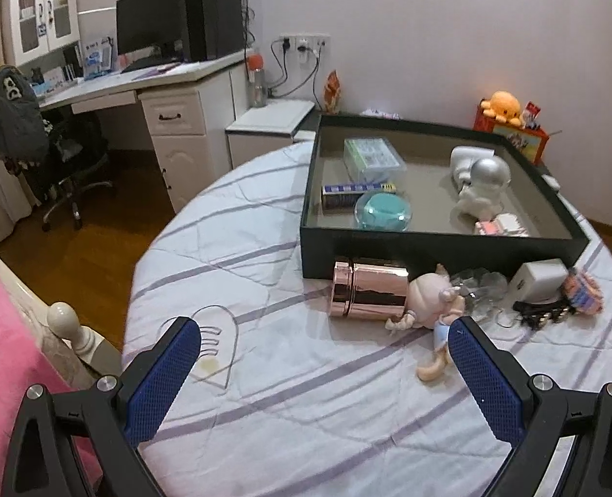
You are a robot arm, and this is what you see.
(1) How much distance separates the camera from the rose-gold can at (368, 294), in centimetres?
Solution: 19.5 cm
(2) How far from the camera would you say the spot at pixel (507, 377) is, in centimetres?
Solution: 6.5 cm
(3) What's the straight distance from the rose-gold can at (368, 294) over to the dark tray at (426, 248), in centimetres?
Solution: 6.1 cm
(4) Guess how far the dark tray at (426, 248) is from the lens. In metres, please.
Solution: 0.213 m
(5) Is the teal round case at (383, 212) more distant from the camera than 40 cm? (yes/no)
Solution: no
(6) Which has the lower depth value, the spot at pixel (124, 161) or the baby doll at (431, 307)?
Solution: the baby doll at (431, 307)
